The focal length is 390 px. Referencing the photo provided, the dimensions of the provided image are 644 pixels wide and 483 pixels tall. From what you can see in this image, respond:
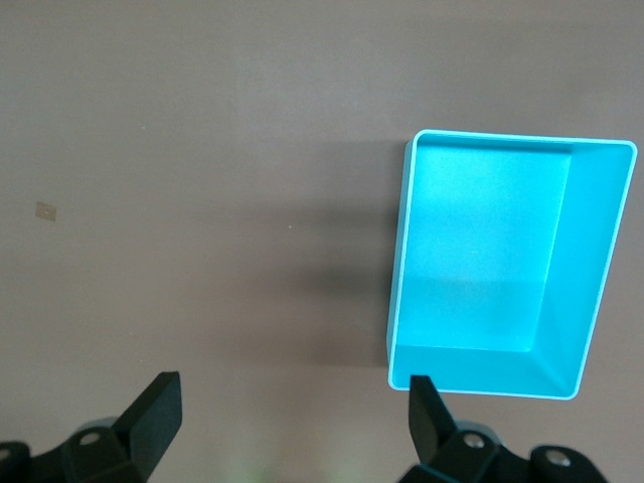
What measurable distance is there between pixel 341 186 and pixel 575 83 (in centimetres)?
32.3

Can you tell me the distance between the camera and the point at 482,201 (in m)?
0.528

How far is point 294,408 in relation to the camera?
24.43 inches

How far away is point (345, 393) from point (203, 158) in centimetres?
41.2

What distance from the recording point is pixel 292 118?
0.511 metres

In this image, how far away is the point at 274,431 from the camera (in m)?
0.633

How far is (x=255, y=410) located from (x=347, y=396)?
0.495 ft

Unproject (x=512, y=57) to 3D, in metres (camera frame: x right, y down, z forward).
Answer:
(0.236, -0.232, 0.483)

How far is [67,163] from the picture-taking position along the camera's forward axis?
536mm

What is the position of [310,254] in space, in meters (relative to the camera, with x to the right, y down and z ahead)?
(-0.020, 0.016, 0.556)

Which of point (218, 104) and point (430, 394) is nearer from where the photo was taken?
point (430, 394)

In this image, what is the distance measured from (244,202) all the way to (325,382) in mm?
304

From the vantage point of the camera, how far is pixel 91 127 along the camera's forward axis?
52.3 cm

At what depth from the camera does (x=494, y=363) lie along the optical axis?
1.809 feet

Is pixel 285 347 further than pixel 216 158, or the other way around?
pixel 285 347

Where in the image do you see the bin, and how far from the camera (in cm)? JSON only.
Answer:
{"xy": [503, 267], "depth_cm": 55.0}

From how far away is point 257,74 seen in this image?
499mm

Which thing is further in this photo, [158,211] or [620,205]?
[158,211]
